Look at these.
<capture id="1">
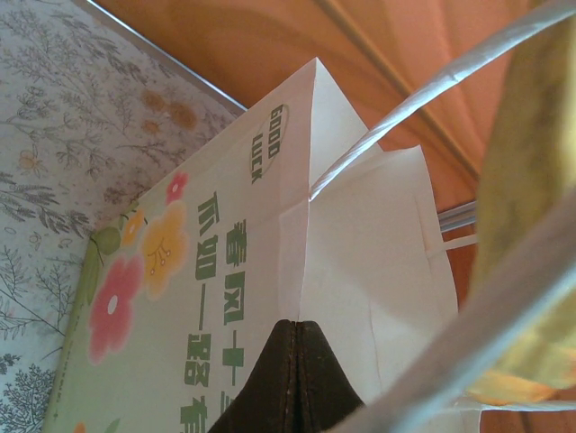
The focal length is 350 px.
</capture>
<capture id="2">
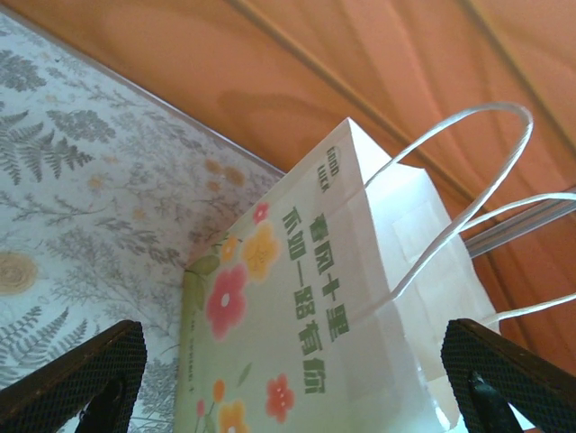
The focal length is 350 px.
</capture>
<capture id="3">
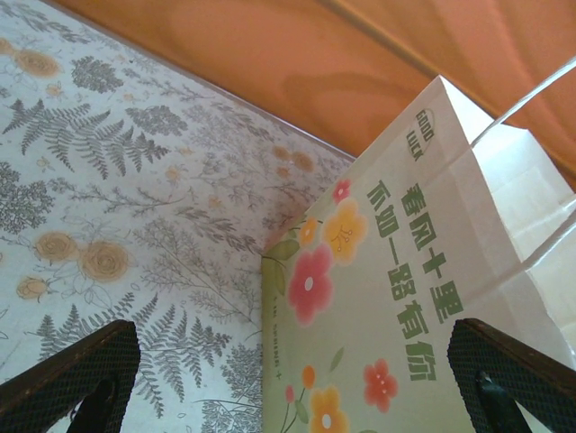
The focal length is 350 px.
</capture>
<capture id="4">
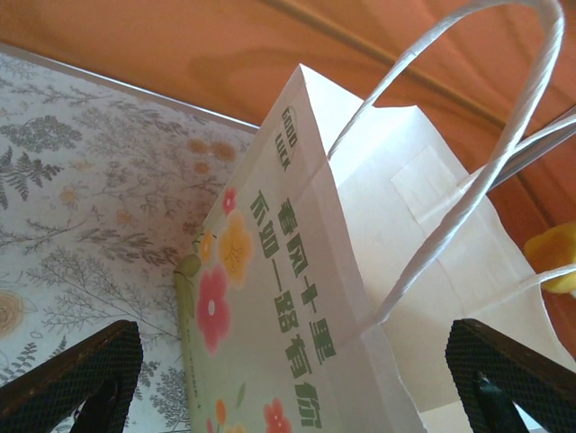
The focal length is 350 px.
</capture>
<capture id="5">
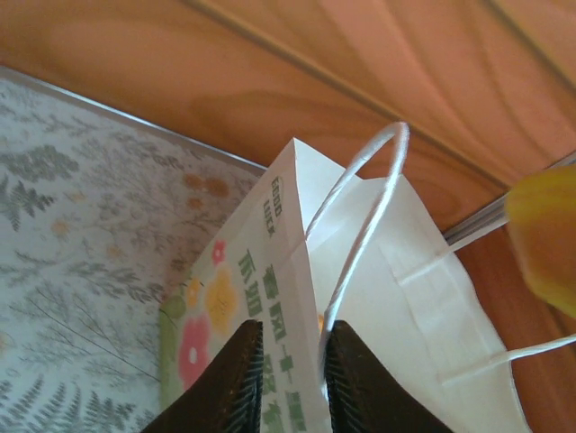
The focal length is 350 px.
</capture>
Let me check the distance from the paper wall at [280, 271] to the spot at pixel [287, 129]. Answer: Around 45.1 cm, point to point.
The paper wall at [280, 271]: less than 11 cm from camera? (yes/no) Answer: No
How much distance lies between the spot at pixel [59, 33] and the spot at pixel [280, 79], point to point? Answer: 29.1 cm or so.
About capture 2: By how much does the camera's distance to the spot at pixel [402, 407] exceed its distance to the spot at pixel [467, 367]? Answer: Around 7.3 cm deeper.
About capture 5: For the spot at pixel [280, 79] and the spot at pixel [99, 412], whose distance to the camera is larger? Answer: The spot at pixel [280, 79] is the more distant one.
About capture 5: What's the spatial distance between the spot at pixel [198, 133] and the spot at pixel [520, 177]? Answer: 68.5 cm
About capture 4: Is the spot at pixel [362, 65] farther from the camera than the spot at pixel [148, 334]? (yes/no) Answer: Yes
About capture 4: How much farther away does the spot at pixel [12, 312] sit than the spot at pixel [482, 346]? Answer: 20.8 cm.
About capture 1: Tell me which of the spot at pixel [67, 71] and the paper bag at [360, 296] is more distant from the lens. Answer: The spot at pixel [67, 71], it's more distant.
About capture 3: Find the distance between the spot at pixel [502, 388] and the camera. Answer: The camera is 7.3 cm from the spot at pixel [502, 388].
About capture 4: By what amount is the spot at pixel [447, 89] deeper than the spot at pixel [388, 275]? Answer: 36.4 cm behind.
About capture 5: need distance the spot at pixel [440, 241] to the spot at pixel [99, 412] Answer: approx 31.4 cm
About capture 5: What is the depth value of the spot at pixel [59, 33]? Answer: Its depth is about 43.5 cm.
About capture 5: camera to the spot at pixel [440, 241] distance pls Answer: Around 24.8 cm.
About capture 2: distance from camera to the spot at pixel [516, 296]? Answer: I'd estimate 78.2 cm.
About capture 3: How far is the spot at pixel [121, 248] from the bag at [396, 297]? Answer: Estimated: 25.4 cm.
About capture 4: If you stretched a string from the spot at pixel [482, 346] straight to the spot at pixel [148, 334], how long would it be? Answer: Somewhere around 31.8 cm.
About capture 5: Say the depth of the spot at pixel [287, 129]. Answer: About 60.1 cm from the camera.
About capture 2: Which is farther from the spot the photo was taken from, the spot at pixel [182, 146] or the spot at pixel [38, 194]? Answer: The spot at pixel [182, 146] is further away.
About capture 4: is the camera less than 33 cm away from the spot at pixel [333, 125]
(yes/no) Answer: Yes
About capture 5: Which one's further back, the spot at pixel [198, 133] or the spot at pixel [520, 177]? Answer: The farther one is the spot at pixel [520, 177].
